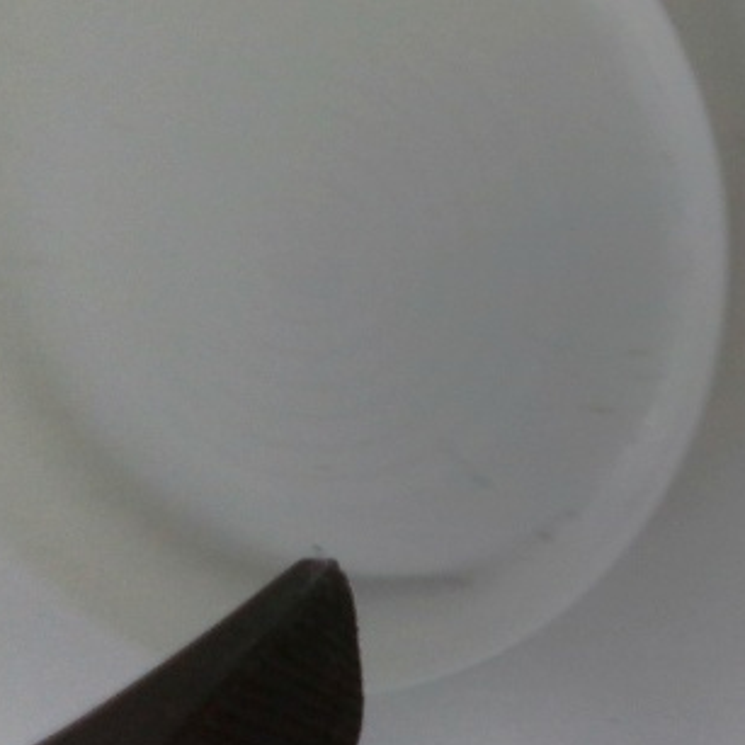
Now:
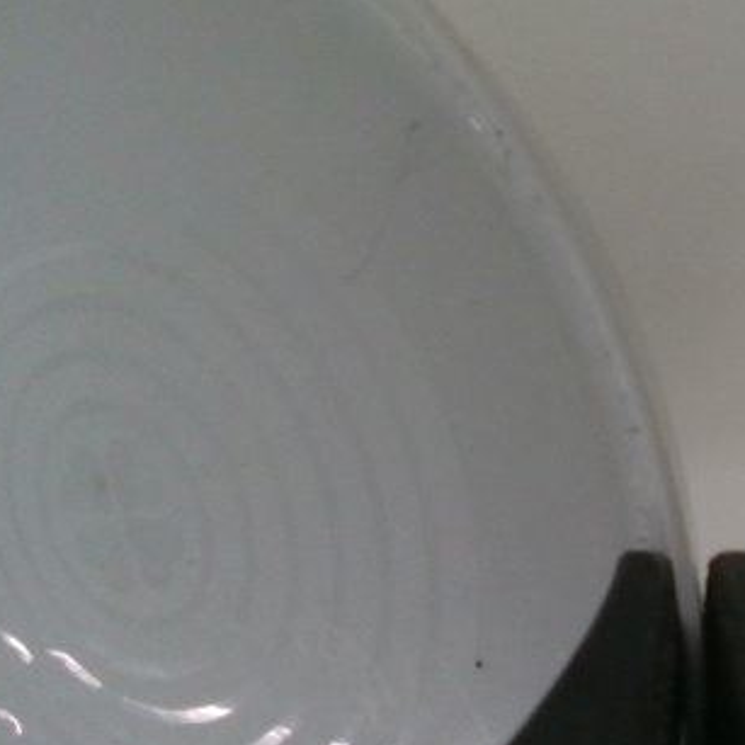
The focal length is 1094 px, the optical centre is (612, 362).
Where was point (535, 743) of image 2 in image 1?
on the gripper
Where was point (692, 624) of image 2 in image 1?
on the gripper
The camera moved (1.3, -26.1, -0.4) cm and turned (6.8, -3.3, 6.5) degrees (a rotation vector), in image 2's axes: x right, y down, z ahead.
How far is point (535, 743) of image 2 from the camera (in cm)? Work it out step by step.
Match in image 1: it moves with the camera, so can't triangulate
Estimated depth ≈ 8.0 cm
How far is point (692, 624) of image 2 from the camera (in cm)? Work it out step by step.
Match in image 1: it moves with the camera, so can't triangulate
Estimated depth ≈ 13.0 cm
